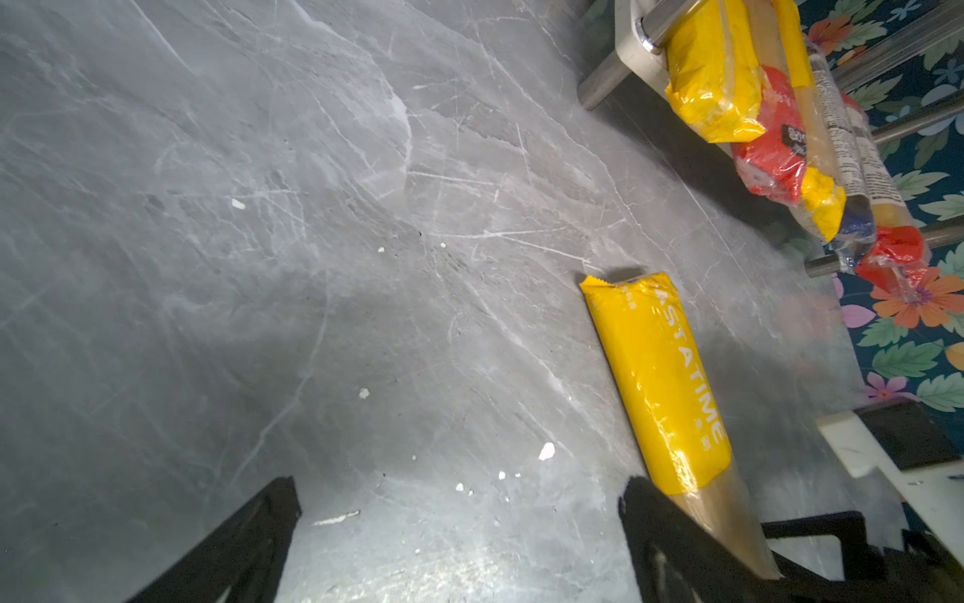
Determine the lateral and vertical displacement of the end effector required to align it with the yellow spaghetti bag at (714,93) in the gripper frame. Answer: The gripper should go 17.4 centimeters right and 10.4 centimeters up.
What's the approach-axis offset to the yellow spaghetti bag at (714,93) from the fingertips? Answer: 20.9 centimeters from the fingertips.
